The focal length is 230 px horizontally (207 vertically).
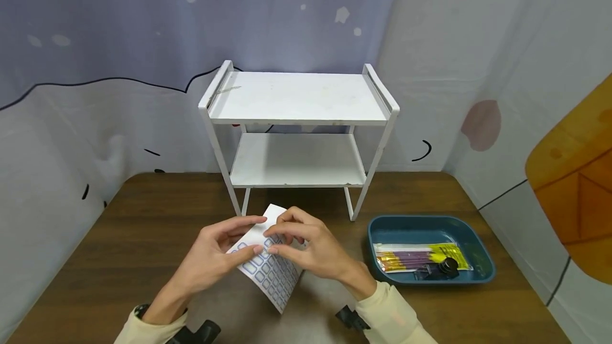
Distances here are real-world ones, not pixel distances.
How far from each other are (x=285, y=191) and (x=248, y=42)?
0.419 metres

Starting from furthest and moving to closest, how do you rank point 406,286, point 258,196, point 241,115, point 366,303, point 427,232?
point 258,196 > point 427,232 > point 406,286 > point 241,115 > point 366,303

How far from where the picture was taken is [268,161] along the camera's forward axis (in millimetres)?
536

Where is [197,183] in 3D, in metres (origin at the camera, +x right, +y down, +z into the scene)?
(-0.332, 0.034, 0.694)

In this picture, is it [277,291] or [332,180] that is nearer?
[277,291]

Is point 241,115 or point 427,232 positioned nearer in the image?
point 241,115

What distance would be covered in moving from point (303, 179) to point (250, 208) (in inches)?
8.48

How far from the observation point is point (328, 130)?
628 millimetres

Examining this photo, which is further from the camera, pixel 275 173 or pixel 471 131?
pixel 471 131

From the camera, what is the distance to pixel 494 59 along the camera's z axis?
519mm

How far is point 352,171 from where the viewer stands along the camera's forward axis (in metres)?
0.524

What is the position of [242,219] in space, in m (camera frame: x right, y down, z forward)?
(-0.092, 0.070, 0.321)

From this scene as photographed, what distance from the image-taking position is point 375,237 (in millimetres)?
590

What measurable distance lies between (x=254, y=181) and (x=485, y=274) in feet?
1.773

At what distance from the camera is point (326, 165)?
0.534 meters

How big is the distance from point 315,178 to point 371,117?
0.192m

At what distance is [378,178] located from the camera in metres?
0.752

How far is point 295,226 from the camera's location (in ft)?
1.051

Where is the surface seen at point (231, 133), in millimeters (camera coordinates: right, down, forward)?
(-212, -120, 636)

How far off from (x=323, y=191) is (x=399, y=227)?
23.1 cm

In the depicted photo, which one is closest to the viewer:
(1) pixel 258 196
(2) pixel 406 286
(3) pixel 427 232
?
(2) pixel 406 286

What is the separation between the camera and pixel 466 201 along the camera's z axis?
0.688 metres

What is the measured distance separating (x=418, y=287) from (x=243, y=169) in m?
0.466
